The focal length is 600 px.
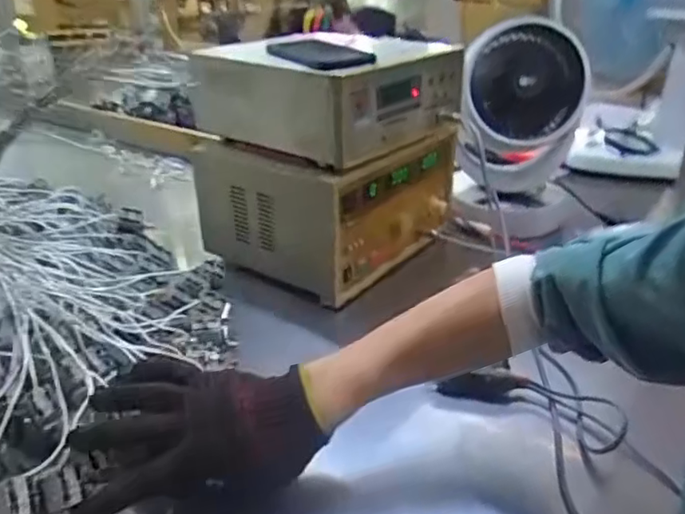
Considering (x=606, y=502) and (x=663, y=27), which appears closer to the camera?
(x=606, y=502)

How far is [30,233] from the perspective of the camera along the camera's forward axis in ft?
2.594

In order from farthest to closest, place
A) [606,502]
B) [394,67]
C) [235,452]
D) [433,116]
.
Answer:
[433,116]
[394,67]
[606,502]
[235,452]

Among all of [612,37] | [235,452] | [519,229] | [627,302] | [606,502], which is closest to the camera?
[627,302]

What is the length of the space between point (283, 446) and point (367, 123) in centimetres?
40.0

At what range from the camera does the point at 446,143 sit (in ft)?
2.953

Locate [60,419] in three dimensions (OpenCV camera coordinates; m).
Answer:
(-0.255, 0.147, 0.540)

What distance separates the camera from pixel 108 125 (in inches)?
54.86

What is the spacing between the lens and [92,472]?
1.529 feet

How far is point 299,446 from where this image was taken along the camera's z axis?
490 mm

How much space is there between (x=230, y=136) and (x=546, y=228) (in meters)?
0.537

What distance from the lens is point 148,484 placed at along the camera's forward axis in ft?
1.560

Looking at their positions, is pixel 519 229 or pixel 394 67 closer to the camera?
pixel 394 67

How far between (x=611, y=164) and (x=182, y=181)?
857mm

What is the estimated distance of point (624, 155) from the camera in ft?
3.879

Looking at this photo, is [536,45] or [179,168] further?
[179,168]

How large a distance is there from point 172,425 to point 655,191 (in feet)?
3.456

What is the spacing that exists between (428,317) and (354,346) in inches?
2.62

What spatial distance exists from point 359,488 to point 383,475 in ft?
0.090

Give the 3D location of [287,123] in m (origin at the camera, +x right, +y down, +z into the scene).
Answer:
(-0.067, -0.165, 0.738)

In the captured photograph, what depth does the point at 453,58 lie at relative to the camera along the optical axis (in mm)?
835

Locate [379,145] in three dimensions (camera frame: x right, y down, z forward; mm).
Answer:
(47, -140, 752)

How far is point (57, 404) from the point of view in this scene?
542 mm
